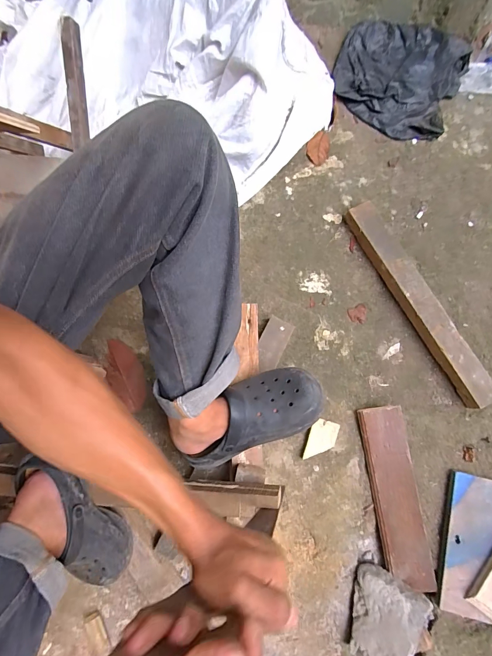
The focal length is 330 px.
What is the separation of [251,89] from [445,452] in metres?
0.836

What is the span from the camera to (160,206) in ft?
1.057

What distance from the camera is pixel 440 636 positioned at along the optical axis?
2.018ft

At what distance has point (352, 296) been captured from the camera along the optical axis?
741 mm

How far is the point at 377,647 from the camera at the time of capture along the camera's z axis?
1.853 ft

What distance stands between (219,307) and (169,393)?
0.487 feet

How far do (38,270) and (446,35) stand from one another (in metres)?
1.172

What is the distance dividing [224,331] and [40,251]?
234 millimetres

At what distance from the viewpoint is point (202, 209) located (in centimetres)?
35.3

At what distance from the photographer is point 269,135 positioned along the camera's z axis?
0.748 meters

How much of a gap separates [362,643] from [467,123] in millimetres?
1175

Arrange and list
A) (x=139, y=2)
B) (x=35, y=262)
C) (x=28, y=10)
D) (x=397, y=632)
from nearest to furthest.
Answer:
(x=35, y=262) < (x=397, y=632) < (x=139, y=2) < (x=28, y=10)

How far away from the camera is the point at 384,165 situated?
0.825m

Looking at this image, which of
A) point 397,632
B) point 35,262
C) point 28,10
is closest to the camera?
point 35,262

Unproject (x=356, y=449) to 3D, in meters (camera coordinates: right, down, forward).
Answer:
(0.230, 0.254, 0.681)

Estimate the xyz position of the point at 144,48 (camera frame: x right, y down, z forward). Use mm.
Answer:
(-235, -643, 752)

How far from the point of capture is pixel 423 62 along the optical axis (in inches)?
34.67

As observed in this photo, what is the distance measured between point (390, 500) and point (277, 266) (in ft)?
1.775

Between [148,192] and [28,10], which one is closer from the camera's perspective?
[148,192]

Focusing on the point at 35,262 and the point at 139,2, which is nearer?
the point at 35,262

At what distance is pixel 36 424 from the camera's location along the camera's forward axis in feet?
0.866

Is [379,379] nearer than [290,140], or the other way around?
[379,379]

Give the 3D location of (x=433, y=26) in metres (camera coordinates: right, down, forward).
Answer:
(0.515, -0.827, 0.894)
